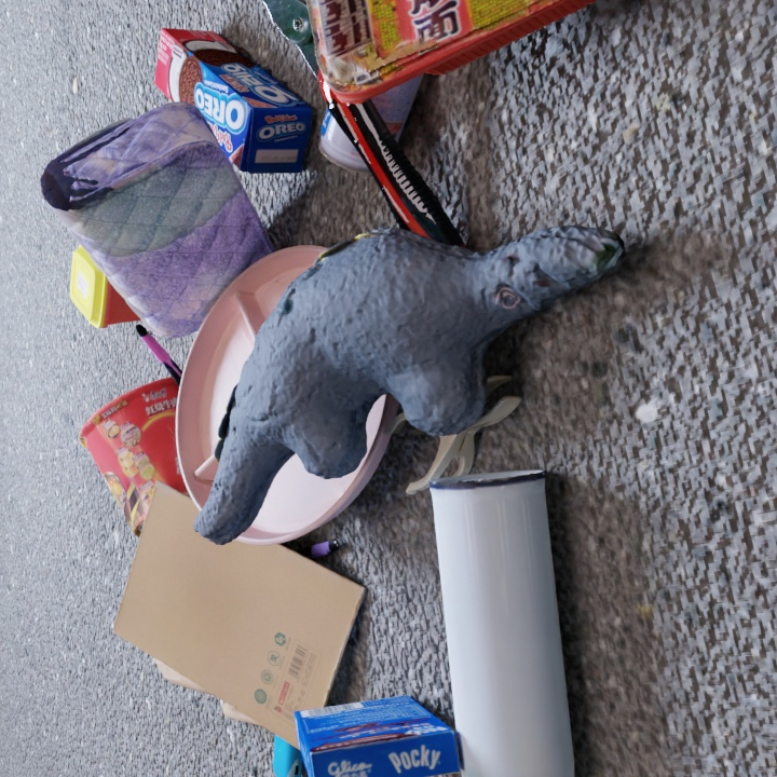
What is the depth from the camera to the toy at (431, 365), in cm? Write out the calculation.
Opposite edges: (219, 439), (625, 246)
Real span parallel to the image plane: about 28.0 cm
Apparent span = sqrt((625 - 219)^2 + (439 - 246)^2) = 450 px
Focal length: about 990 px
Distance = focal length * real span / apparent span = 990 * 28.0 / 450 = 61.6 cm
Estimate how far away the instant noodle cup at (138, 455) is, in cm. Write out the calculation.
Opposite edges: (126, 392), (183, 492)
Real span parallel to the image plane: about 10.7 cm
Apparent span = sqrt((183 - 126)^2 + (492 - 392)^2) = 115 px
Distance = focal length * real span / apparent span = 990 * 10.7 / 115 = 92.1 cm
